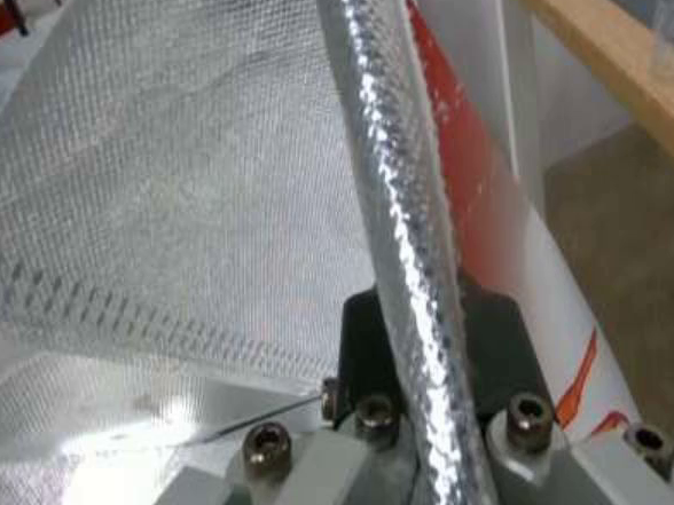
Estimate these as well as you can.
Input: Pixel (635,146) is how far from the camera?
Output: About 138.5 centimetres.
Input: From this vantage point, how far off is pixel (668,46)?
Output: About 32.7 centimetres.
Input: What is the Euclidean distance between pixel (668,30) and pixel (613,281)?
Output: About 92.4 centimetres.
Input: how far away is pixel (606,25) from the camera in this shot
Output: About 37.8 centimetres.
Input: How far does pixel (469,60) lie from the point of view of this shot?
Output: About 136.7 centimetres.
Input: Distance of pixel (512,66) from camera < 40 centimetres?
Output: No.
